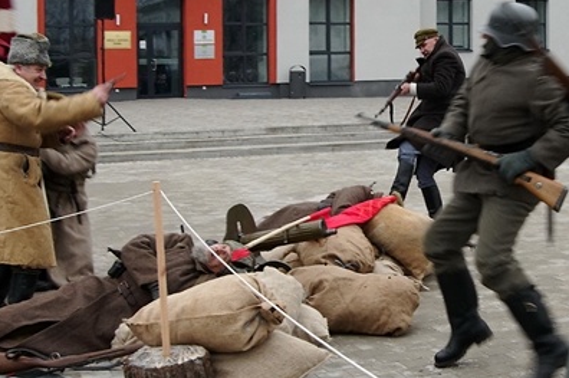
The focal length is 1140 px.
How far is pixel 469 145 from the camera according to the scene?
5.66 metres

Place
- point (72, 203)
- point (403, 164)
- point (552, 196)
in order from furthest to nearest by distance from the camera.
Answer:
point (403, 164) → point (72, 203) → point (552, 196)

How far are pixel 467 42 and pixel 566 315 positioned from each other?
1145 inches

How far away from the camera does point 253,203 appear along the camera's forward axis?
1329 centimetres

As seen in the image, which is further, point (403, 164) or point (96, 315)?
point (403, 164)

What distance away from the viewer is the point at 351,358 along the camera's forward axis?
21.4ft

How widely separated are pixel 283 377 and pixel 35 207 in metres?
2.33

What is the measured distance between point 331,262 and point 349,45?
26.4 meters

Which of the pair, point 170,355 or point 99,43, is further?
point 99,43

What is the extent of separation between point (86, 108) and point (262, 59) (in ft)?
87.1

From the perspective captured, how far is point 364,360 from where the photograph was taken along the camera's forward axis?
6460 mm

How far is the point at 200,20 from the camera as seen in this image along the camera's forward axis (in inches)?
1255

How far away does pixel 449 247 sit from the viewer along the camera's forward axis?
5.84 m

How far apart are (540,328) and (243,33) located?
2753 centimetres

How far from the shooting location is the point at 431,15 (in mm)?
35137

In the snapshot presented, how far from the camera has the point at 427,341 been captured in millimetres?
6829

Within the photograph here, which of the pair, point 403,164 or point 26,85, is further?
point 403,164

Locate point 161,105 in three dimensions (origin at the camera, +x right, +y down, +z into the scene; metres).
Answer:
(-3.13, -2.13, 29.46)

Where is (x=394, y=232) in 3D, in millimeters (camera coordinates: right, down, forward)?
(780, 306, 8081)

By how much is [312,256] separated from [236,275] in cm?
173

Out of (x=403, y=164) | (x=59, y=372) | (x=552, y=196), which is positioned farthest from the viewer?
(x=403, y=164)

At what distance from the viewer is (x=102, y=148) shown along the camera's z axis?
20007 mm

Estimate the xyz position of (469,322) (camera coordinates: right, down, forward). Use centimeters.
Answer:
(99, 72, 607)
